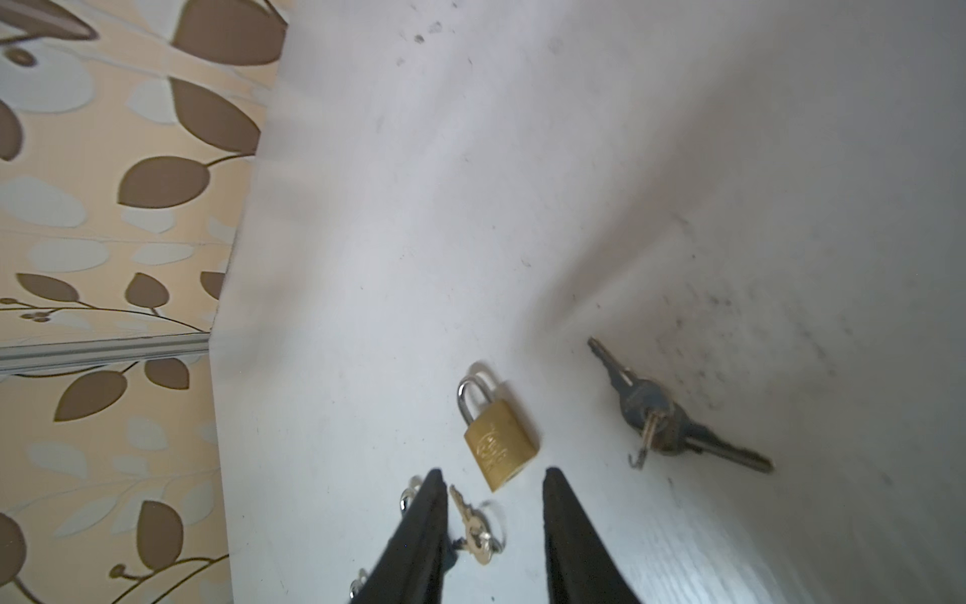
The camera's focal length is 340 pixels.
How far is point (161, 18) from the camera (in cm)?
31.9
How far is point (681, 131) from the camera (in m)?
0.095
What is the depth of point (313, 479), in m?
0.298
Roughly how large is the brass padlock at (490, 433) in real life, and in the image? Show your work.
Real size ≈ 4.7 cm
Edges: (459, 383), (516, 473)
Size in pixels = √((516 - 459)² + (473 - 383)²) = 107 px
